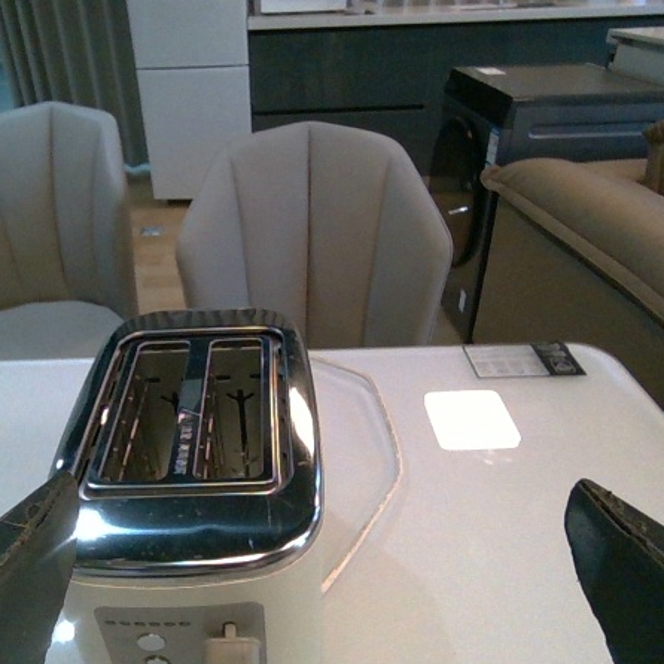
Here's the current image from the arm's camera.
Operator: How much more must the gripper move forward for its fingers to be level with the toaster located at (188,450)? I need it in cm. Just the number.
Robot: 18.8
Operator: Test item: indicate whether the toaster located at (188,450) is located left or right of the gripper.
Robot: left
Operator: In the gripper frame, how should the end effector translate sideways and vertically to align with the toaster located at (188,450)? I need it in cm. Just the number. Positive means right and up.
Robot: -5.6, -13.9
